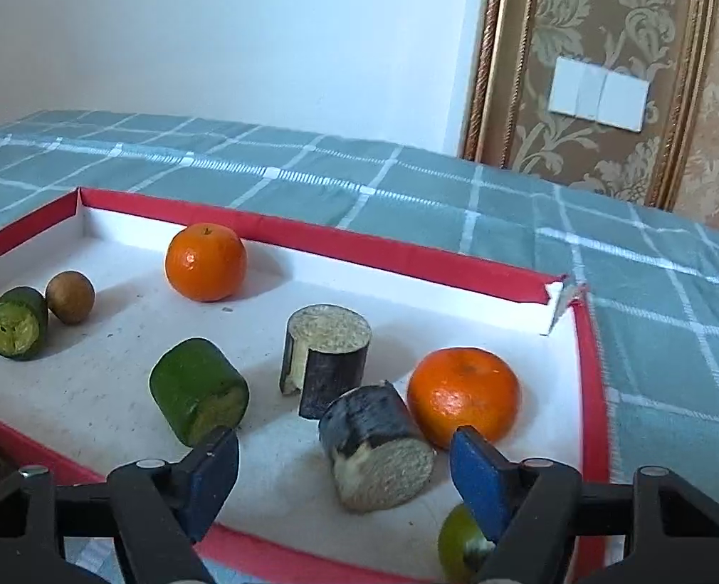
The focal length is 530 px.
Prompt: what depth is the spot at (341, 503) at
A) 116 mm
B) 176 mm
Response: B)

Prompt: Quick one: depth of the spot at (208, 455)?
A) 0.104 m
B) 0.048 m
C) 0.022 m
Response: A)

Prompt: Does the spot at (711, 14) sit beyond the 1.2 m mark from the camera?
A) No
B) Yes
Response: A)

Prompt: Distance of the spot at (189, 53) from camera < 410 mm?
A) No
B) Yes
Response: A)

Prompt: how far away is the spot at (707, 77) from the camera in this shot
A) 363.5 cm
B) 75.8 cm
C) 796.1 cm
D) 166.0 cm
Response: B)

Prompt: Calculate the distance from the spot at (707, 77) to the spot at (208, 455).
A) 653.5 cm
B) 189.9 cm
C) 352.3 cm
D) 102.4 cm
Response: D)

